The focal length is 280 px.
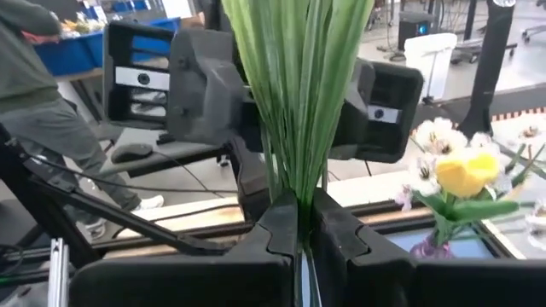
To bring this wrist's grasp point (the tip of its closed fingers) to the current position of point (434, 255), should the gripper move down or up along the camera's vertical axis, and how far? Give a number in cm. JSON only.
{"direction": "down", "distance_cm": 11.0}

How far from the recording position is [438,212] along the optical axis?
0.258 m

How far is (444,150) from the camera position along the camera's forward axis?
227 millimetres

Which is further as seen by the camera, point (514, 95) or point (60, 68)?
point (514, 95)

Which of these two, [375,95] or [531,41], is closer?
[375,95]

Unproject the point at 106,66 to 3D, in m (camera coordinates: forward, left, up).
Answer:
(0.143, 0.089, 0.045)

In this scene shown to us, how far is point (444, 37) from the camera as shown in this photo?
268.7 cm

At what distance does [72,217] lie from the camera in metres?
0.508

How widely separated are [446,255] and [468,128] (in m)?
2.378

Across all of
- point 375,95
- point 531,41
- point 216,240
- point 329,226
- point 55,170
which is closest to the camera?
point 329,226

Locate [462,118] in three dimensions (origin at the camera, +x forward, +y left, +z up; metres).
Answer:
(2.456, -1.660, 0.315)

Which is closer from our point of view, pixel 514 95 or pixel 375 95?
pixel 375 95

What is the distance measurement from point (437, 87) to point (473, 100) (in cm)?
78.6

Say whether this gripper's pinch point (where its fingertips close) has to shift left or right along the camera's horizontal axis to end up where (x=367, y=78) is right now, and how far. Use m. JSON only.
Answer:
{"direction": "right", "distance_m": 0.039}

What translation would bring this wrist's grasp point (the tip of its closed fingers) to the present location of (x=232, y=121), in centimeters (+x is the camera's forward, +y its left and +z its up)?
(0.2, 2.9, 3.2)

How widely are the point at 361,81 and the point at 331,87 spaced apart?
62mm

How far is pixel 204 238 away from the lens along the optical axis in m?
0.571

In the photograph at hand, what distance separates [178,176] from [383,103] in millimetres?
789

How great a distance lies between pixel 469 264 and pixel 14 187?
583mm

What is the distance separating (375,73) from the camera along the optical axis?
0.159 m

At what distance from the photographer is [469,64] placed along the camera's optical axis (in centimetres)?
361.6

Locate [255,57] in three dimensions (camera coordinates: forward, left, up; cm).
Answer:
(10.1, 0.8, 3.5)

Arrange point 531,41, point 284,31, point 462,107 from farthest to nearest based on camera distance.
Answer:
point 531,41 → point 462,107 → point 284,31

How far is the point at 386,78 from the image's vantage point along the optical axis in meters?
0.161

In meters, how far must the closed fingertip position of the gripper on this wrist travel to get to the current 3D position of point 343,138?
0.030

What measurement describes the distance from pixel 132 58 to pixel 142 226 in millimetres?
419

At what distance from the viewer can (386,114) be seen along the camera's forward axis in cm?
16.9
